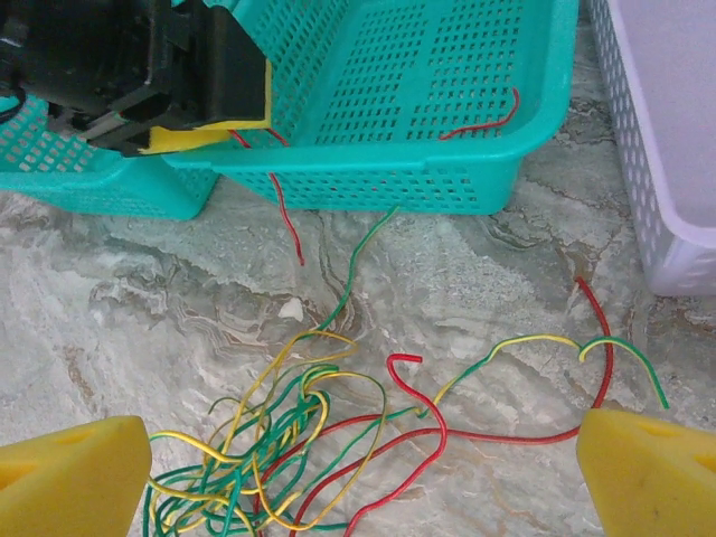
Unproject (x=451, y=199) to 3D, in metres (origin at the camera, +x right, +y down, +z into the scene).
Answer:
(0.060, -0.045, 0.285)

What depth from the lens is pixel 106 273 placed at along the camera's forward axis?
42.2 cm

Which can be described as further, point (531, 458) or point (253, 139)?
point (253, 139)

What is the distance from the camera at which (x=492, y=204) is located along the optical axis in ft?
0.930

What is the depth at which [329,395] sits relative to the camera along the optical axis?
0.286 meters

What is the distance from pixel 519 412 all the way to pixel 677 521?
18.5cm

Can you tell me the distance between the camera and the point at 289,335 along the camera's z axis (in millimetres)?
319

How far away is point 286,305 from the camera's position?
33.2 centimetres

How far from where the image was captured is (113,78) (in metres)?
0.190

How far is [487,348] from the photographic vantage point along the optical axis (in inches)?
10.48

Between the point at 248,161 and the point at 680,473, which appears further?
the point at 248,161

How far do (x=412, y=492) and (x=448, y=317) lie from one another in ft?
0.349

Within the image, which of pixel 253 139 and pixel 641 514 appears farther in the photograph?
pixel 253 139

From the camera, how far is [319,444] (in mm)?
273

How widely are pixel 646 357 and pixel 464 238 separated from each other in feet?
0.425

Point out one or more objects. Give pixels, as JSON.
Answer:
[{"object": "cables", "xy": [281, 449]}]

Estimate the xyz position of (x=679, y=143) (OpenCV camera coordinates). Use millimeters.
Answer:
(210, -82, 283)

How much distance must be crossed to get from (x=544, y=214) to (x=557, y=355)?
99mm
